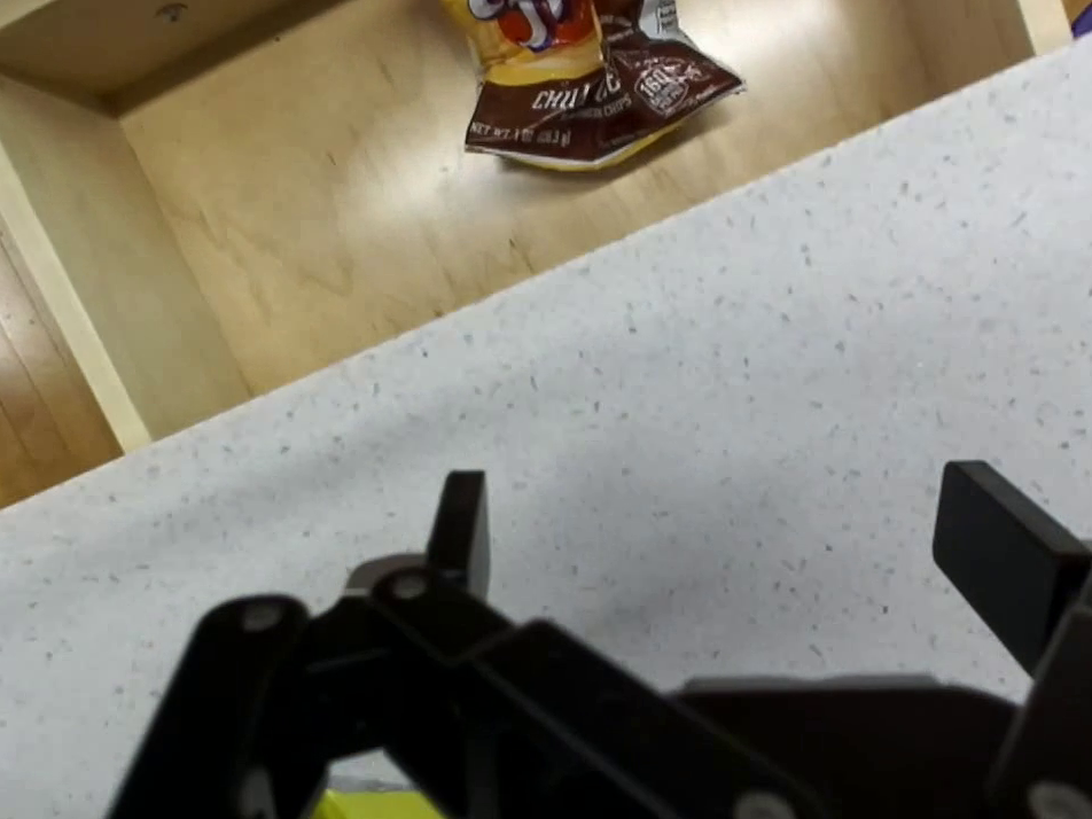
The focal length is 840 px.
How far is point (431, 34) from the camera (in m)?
0.376
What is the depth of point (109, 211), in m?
0.359
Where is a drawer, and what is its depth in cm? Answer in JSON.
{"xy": [255, 213], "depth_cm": 40.0}
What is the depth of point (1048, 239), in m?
0.221
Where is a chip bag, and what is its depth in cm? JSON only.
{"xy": [597, 72], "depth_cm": 34.4}
